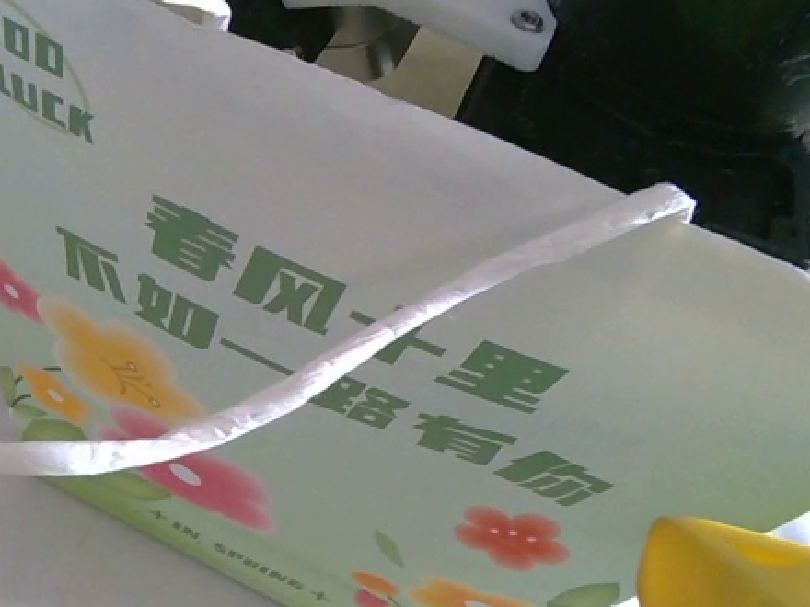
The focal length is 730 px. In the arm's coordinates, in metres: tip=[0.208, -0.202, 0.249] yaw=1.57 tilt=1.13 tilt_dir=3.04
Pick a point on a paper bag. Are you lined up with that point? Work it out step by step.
Paper bag: pixel (192, 206)
Where the gripper would land if lowered straight down: below the picture
Gap right in the picture ≈ -0.020 m
Gap up in the picture ≈ 0.062 m
Picture right, in the arm's axes = (cos(yaw), sin(yaw)) = (cos(1.57), sin(1.57)) = (0.001, 1.000)
Picture up, in the arm's axes = (-sin(yaw), cos(yaw)) = (-1.000, 0.001)
Move = gap right × picture right + gap up × picture up = -0.020 × (0.001, 1.000) + 0.062 × (-1.000, 0.001) = (-0.062, -0.020) m
Goal = tip + move = (0.208, -0.202) + (-0.062, -0.020) = (0.146, -0.222) m
Distance to move = √((-0.062)² + (-0.020)²) = 0.065 m
Lined up (within 0.02 m)? 0.065 ≥ 0.02, so no
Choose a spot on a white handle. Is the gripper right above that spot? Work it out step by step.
White handle: pixel (593, 230)
Where the gripper would land if lowered straight down: below the picture
Gap right in the picture ≈ 0.036 m
Gap up in the picture ≈ 0.038 m
Picture right, in the arm's axes = (cos(yaw), sin(yaw)) = (cos(1.57), sin(1.57)) = (0.001, 1.000)
Picture up, in the arm's axes = (-sin(yaw), cos(yaw)) = (-1.000, 0.001)
Move = gap right × picture right + gap up × picture up = 0.036 × (0.001, 1.000) + 0.038 × (-1.000, 0.001) = (-0.038, 0.036) m
Goal = tip + move = (0.208, -0.202) + (-0.038, 0.036) = (0.170, -0.166) m
Distance to move = √((-0.038)² + 0.036²) = 0.052 m
Lined up (within 0.02 m)? 0.052 ≥ 0.02, so no
